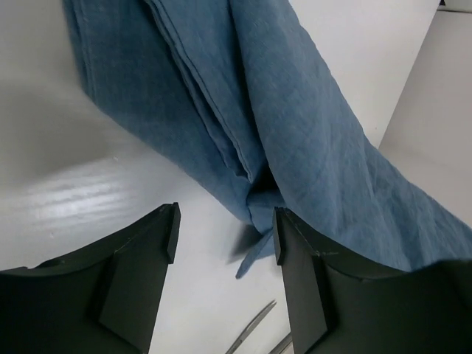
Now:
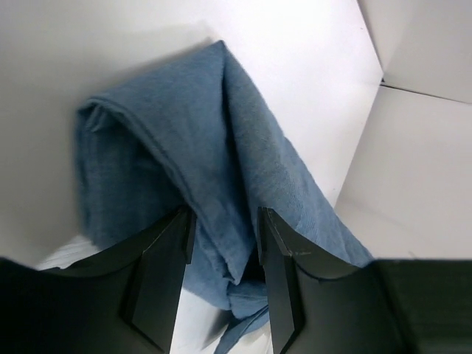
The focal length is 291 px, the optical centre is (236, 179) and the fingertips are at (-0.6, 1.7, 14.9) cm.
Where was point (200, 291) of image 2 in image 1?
[212, 187]
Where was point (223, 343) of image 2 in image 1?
[248, 257]
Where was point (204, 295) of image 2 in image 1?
[218, 194]
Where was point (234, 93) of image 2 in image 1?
out of view
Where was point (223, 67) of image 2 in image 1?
out of view
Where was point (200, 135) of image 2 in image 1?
out of view
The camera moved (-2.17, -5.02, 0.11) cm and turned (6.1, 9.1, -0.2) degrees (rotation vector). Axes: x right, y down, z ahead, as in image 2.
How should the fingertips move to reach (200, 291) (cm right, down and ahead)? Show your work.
In image 1: (212, 187)
Lens distortion: small
Corrected for the turn = (212, 187) rotated by (-6.1, -9.1, 0.2) degrees = (164, 219)
Parallax in y = 219 - 291 = -72 px
Pixels from centre = 219 - 179 = 40 px
Depth = (focal length * move down - pixels from centre * move ahead) / parallax = (291 * (-5.02) - 40 * 0.11) / (-72) = (-1460.82 - 4.4) / (-72) = -1465.22 / (-72) = 20.4 cm
Right of the camera = (x - centre x) * depth / focal length = (200 - 236) * 20.4 / 291 = -2.5 cm
Down from the camera = (y - centre y) * depth / focal length = (291 - 179) * 20.4 / 291 = 7.9 cm
Offset = (right, down, depth) - fingertips = (-2.5, 7.9, 20.4) - (-0.6, 1.7, 14.9) = (-1.9, 6.2, 5.5) cm
Is that point where the fingertips would close? no
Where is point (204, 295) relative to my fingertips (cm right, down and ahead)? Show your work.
In image 1: (218, 194)
Lens distortion: small
Corrected for the turn = (218, 194) rotated by (-6.1, -9.1, 0.2) degrees = (170, 226)
Parallax in y = 226 - 295 = -69 px
Pixels from centre = 226 - 179 = 47 px
Depth = (focal length * move down - pixels from centre * move ahead) / parallax = (291 * (-5.02) - 47 * 0.11) / (-69) = (-1460.82 - 5.17) / (-69) = -1465.99 / (-69) = 21.2 cm
Right of the camera = (x - centre x) * depth / focal length = (204 - 236) * 21.2 / 291 = -2.3 cm
Down from the camera = (y - centre y) * depth / focal length = (295 - 179) * 21.2 / 291 = 8.5 cm
Offset = (right, down, depth) - fingertips = (-2.3, 8.5, 21.2) - (-0.6, 1.7, 14.9) = (-1.7, 6.8, 6.3) cm
Is that point where the fingertips would close? no
